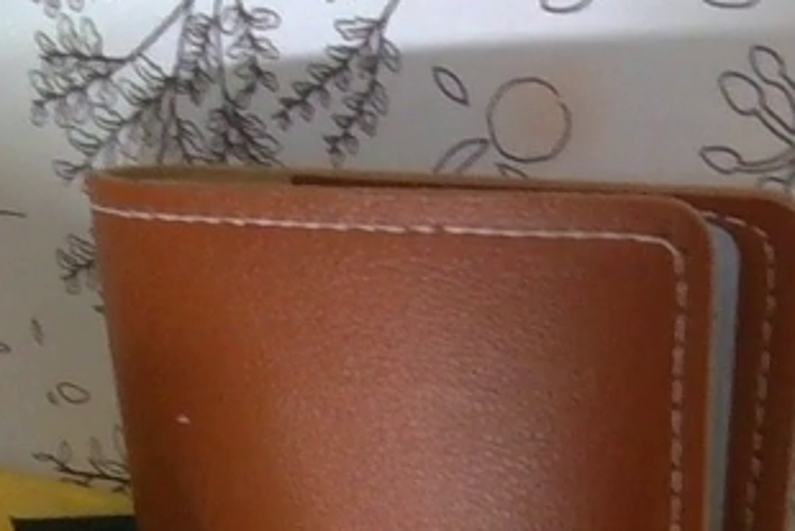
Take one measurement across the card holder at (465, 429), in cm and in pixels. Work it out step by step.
Physical size ≈ 7.7 cm
Edge pixels: (137, 501), (794, 439)
Size in the image = √((794 − 137)² + (501 − 439)²) = 660 px
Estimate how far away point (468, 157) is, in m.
0.110
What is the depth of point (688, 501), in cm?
9.6
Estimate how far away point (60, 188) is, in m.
0.130
